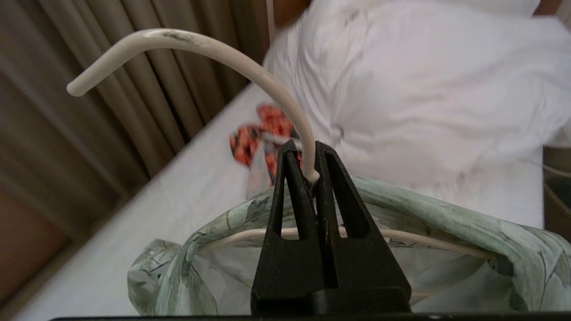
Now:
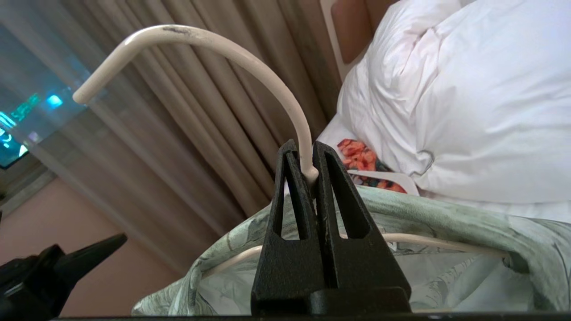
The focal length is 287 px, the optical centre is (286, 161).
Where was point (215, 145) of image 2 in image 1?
[117, 83]
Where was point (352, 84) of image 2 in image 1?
[281, 49]
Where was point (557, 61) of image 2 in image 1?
[451, 69]
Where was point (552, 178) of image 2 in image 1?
[428, 164]
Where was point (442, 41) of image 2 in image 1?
[370, 26]
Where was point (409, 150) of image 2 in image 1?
[323, 123]
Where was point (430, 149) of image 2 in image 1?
[342, 125]
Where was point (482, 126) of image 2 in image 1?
[388, 112]
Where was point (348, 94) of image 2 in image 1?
[275, 58]
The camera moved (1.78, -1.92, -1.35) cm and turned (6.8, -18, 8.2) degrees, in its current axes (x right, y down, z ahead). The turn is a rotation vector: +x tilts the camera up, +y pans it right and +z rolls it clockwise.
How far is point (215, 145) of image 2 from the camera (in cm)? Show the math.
Same point in image 1: (117, 83)
Lens distortion: small
Corrected for the turn = (117, 83) rotated by (-6.8, 18, -8.2) degrees = (219, 141)
Parallax in x = 219 - 215 = 4 px, too small to triangulate
Depth by eye ≈ 165.2 cm
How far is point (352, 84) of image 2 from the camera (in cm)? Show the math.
Same point in image 1: (281, 49)
Lens distortion: small
Corrected for the turn = (281, 49) rotated by (-6.8, 18, -8.2) degrees = (358, 79)
Parallax in x = 358 - 352 = 6 px, too small to triangulate
Depth by eye ≈ 121.7 cm
